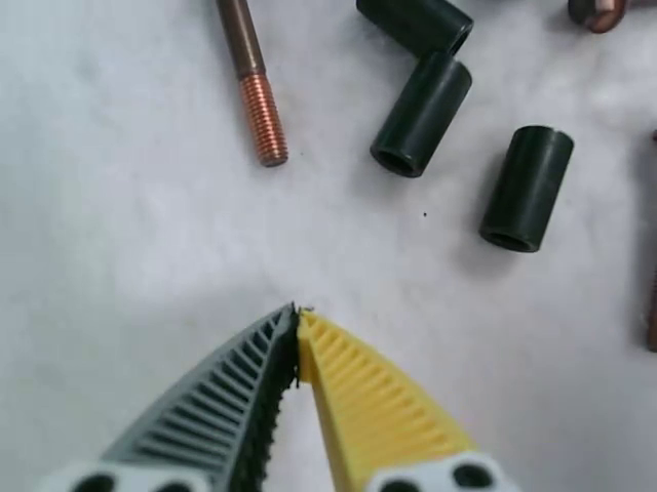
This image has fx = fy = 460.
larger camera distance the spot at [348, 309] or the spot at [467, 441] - the spot at [348, 309]
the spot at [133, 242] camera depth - 6 in
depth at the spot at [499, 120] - 6 in
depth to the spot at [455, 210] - 6 in
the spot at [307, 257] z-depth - 6 in
